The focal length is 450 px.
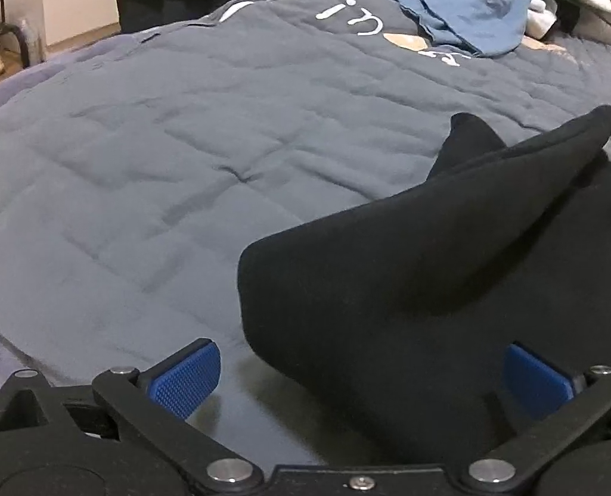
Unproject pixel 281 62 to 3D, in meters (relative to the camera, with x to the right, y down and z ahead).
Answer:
(-0.027, -0.181, 0.412)

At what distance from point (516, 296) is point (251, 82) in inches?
11.21

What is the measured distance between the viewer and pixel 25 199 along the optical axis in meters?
0.242

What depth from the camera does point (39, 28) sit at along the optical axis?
1351 millimetres

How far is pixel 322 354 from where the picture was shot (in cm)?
14.0

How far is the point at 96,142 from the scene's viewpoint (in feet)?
0.930

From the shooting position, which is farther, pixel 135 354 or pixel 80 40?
pixel 80 40

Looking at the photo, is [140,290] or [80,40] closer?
[140,290]

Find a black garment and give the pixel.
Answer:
(499, 270)

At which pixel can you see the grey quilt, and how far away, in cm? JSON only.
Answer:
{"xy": [124, 164], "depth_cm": 27.1}

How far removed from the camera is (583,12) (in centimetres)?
84.4

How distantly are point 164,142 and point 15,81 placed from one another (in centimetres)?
21.1

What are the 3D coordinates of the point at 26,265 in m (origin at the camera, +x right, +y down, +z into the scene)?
(-0.153, 0.011, 0.208)

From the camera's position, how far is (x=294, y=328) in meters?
0.143

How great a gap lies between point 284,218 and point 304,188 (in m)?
0.031

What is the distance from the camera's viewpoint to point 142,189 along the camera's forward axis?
0.839 feet

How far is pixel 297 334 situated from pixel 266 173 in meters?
0.158

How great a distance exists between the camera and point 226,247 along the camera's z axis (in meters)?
0.232

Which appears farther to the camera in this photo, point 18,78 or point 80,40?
point 80,40
